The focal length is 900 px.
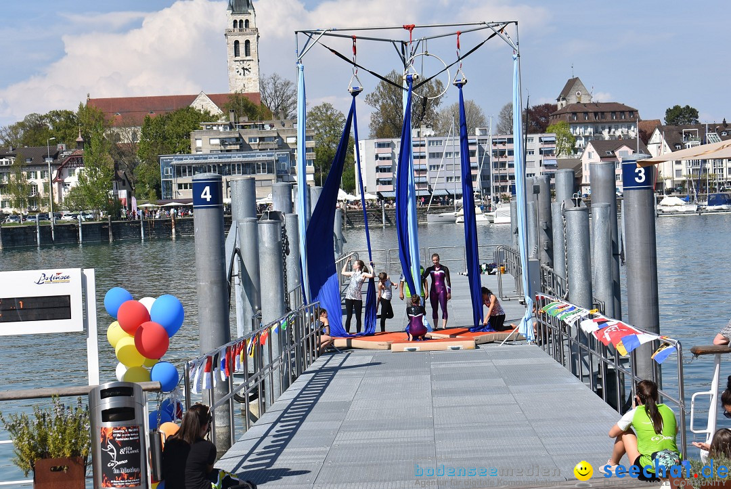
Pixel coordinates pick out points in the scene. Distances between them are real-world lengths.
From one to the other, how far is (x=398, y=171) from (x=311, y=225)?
2.10 m

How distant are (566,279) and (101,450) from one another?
1582 cm

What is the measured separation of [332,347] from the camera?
59.1 feet

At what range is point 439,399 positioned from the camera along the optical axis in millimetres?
12359

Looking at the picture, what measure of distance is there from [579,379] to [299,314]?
4.91m

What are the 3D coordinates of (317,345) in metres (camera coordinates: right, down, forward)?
(-0.95, 1.98, 17.72)

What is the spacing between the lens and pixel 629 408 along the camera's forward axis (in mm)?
16531

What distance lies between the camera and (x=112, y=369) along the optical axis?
25.8 m

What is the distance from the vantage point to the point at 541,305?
1717cm

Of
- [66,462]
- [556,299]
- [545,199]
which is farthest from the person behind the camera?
[545,199]

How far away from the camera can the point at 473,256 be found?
18500mm

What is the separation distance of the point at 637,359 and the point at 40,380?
62.9ft

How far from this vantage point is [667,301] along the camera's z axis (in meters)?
36.9

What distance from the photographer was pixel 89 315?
10547 millimetres

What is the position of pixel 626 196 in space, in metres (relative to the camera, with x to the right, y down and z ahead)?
(3.34, -0.61, 11.55)

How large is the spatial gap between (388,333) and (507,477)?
1096 cm

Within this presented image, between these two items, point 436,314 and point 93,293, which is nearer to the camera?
point 93,293

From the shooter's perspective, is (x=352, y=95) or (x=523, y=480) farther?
(x=352, y=95)

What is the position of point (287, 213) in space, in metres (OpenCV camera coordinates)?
(-1.97, -0.79, 22.73)

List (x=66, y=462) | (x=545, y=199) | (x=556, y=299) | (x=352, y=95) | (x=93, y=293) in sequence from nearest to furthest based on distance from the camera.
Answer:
(x=66, y=462) → (x=93, y=293) → (x=556, y=299) → (x=352, y=95) → (x=545, y=199)

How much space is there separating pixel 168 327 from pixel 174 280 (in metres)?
44.5

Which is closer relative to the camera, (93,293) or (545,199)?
(93,293)

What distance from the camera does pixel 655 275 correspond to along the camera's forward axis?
38.8ft
